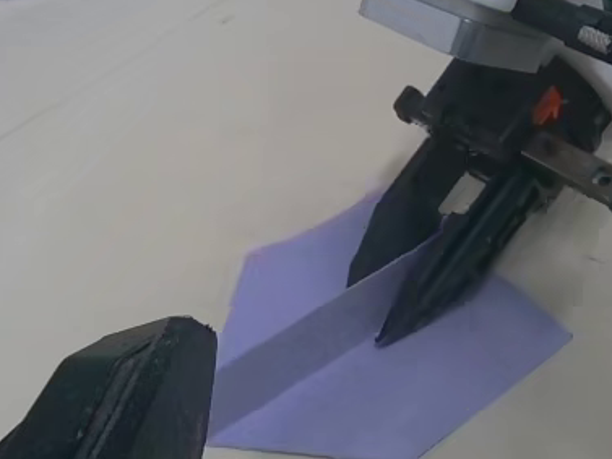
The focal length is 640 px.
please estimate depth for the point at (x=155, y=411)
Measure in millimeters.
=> Depth: 71 mm.
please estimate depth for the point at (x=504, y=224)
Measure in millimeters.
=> Depth: 202 mm.
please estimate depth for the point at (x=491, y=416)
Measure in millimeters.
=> Depth: 192 mm.
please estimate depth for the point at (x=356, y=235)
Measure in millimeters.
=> Depth: 248 mm.
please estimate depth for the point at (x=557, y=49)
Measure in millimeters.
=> Depth: 185 mm.
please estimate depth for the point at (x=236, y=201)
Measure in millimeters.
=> Depth: 270 mm.
